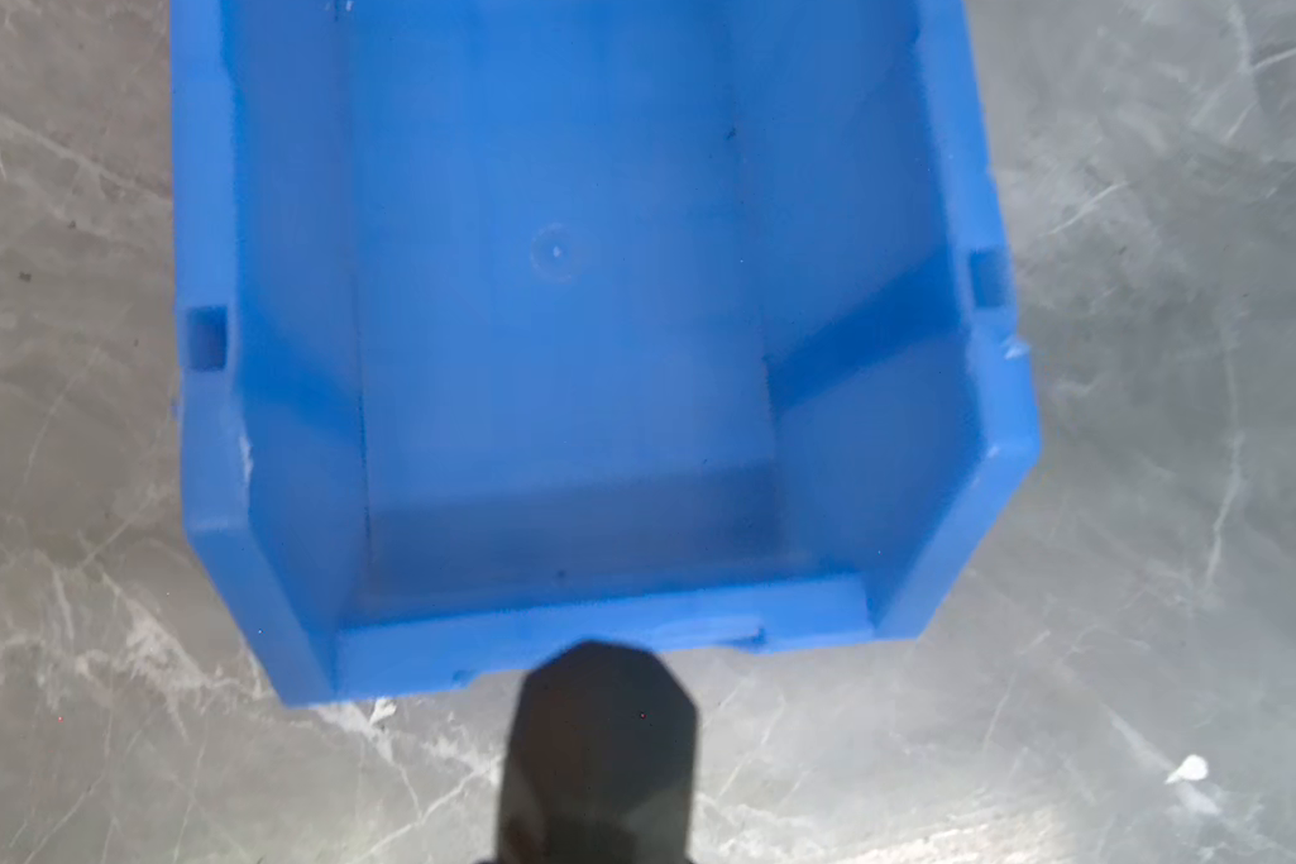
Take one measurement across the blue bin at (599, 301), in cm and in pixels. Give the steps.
Physical span ≈ 15.6 cm
Edge pixels: (175, 192), (987, 170)
Span in pixels = √((987 - 175)² + (192 - 170)²) = 812 px
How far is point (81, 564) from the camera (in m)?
0.25
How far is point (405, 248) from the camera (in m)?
0.27
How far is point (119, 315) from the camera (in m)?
0.26
